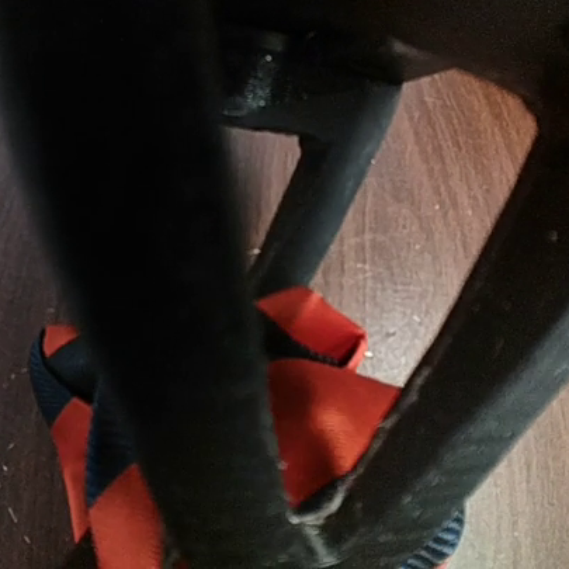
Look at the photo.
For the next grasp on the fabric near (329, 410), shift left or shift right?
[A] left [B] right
B
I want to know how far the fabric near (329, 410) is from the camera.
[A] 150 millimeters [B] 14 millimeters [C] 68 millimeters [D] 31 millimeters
C
